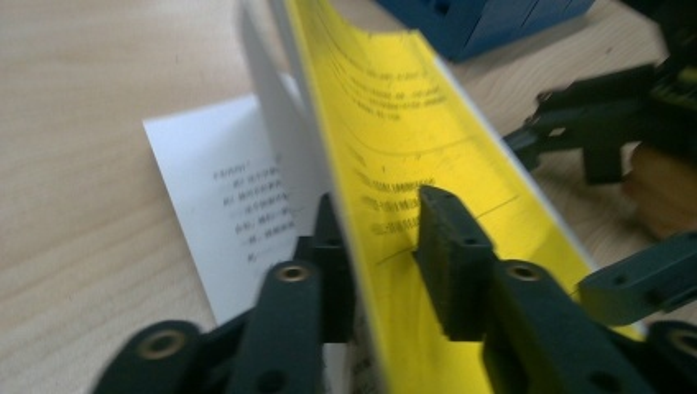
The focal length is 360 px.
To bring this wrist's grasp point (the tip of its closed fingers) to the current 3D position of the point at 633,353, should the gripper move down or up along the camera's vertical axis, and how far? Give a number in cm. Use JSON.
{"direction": "down", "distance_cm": 1.9}

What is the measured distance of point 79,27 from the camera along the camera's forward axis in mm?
203

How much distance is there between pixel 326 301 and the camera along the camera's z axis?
0.080m

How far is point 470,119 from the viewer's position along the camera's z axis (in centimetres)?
18.6

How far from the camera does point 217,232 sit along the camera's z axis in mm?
154

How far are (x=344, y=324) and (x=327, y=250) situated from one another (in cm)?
1.8

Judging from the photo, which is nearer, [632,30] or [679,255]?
[679,255]

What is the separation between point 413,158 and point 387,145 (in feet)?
0.052

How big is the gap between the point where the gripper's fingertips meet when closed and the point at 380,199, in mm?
8

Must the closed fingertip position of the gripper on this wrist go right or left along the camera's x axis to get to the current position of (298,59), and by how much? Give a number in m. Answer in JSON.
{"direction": "left", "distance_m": 0.026}

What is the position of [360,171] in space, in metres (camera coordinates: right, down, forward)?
(0.004, -0.009, 0.118)

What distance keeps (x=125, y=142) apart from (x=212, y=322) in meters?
0.098

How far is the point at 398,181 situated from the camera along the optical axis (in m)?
0.137

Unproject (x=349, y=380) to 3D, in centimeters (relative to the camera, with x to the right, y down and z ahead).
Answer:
(0.0, 4.6, 9.0)

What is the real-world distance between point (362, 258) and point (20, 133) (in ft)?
0.560

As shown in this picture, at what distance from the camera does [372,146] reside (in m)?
0.139

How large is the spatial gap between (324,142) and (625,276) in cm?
11.0

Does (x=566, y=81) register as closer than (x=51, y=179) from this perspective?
No

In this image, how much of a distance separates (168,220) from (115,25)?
141 millimetres

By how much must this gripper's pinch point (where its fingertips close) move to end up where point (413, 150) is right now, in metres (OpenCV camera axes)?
(0.020, -0.029, 0.049)

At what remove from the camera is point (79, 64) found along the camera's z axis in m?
0.188

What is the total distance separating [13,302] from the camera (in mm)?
122

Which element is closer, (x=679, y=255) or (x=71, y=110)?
(x=679, y=255)

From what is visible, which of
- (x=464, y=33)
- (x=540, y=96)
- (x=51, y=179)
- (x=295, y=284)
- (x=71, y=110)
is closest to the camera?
(x=295, y=284)

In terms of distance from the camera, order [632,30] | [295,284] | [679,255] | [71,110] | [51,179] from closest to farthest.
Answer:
1. [295,284]
2. [679,255]
3. [51,179]
4. [71,110]
5. [632,30]

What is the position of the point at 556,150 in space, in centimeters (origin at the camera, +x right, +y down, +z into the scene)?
(11.5, -2.6, 19.6)

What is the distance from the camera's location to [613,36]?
0.388 metres
